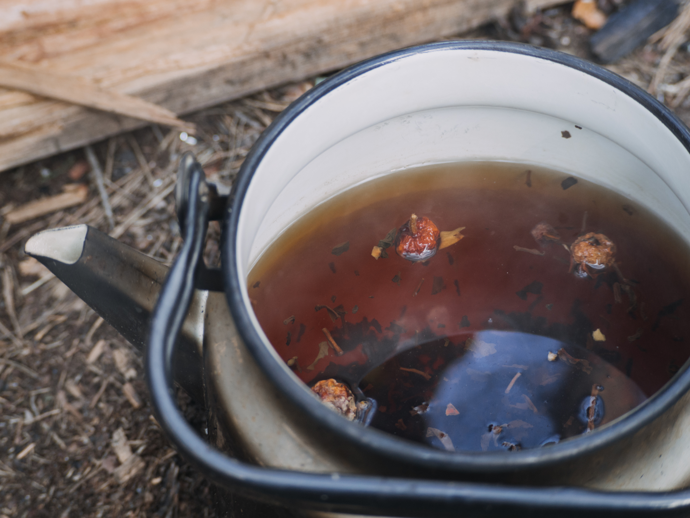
camera-to-dried rose hip @ (x=417, y=239) distance - 251mm.
the wood chip @ (x=49, y=204) length estimate - 43mm.
width (the floating herb bit @ (x=592, y=253)) - 16mm.
grip width for the dried rose hip @ (x=417, y=239) - 16mm.
more remote of the floating herb bit @ (x=592, y=253) and the wood chip @ (x=49, y=204) - The wood chip.
